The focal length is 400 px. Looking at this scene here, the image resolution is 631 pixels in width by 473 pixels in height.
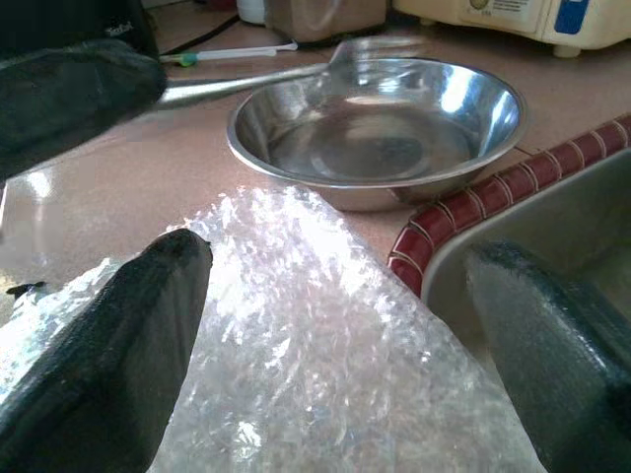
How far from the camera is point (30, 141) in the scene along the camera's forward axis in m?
0.119

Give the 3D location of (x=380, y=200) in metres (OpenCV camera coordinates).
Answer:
(0.032, -0.014, 0.189)

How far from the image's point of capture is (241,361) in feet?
0.351

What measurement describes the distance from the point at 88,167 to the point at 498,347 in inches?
11.53

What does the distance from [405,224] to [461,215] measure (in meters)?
0.031

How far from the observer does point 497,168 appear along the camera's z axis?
22.3cm

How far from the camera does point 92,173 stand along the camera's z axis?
0.275 m

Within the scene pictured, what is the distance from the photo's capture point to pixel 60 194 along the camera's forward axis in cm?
25.9

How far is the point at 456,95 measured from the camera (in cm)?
24.5

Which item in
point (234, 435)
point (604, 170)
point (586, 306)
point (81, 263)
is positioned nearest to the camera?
point (586, 306)

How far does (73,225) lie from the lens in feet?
0.755

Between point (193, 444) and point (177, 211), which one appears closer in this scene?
point (193, 444)

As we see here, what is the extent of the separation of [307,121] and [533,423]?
0.236 metres

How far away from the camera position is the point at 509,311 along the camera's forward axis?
7.9 cm

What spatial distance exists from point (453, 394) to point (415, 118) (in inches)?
8.19

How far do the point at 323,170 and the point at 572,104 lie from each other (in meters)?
0.179

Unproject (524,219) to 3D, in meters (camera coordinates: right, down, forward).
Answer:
(0.119, -0.006, 0.219)

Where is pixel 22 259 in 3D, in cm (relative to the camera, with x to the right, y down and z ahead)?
(-15.6, 1.6, 21.1)

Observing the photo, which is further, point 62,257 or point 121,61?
point 62,257

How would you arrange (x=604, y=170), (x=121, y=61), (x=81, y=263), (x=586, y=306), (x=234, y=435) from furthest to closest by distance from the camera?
(x=604, y=170)
(x=81, y=263)
(x=121, y=61)
(x=234, y=435)
(x=586, y=306)

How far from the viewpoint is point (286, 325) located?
11.1cm

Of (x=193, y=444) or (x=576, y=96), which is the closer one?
(x=193, y=444)

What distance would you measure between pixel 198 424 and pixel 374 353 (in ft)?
0.156
